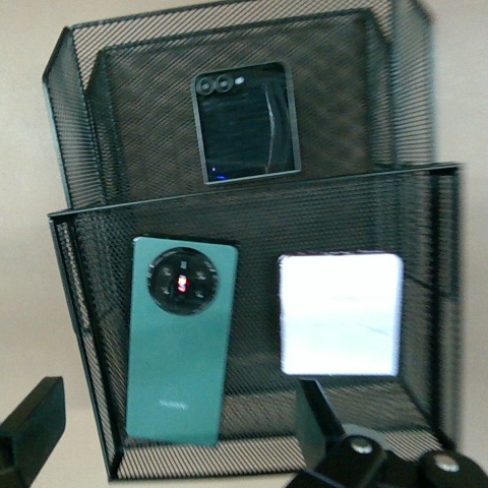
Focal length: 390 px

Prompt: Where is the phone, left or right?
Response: right

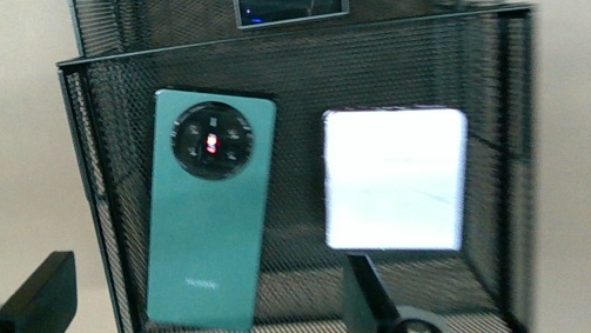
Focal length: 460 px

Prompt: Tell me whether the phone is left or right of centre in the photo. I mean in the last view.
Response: right

